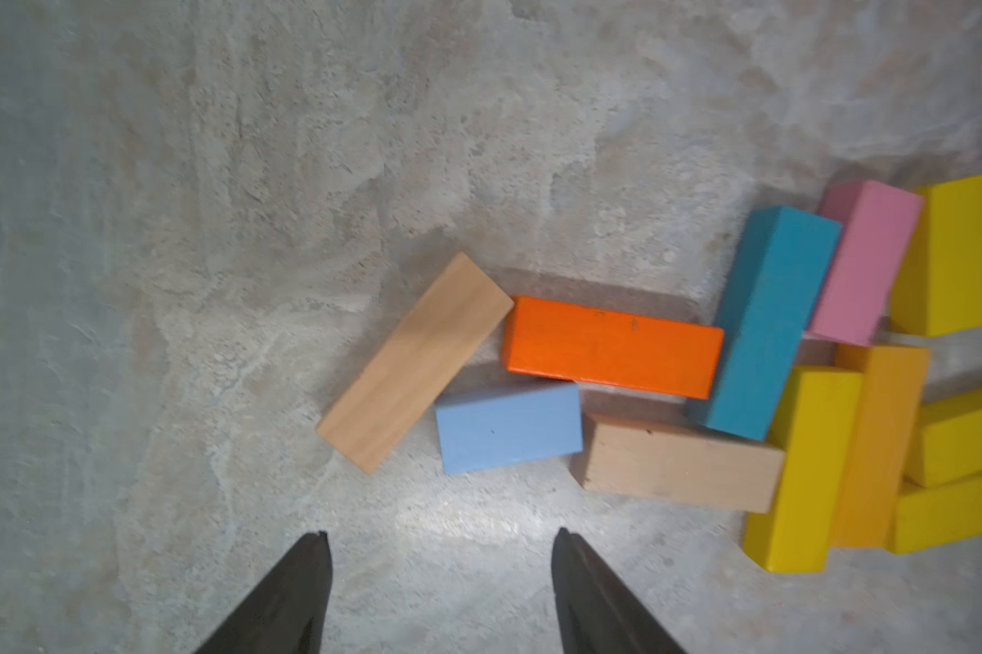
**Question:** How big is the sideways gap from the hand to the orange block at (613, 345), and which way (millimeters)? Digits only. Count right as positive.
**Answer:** 69

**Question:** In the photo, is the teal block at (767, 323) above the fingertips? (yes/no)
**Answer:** Yes.

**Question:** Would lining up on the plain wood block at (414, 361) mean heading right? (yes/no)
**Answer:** No.

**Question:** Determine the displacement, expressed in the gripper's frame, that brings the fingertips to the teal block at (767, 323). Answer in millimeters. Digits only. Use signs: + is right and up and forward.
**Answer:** [134, 21, 79]

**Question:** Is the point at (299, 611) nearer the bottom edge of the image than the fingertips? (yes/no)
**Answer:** Yes.

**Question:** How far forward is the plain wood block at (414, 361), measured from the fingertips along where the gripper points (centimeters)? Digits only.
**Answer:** 6.3

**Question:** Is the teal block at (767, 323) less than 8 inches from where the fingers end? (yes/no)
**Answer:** Yes.

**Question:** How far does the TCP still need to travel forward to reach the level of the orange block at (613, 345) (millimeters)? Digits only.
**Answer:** 72

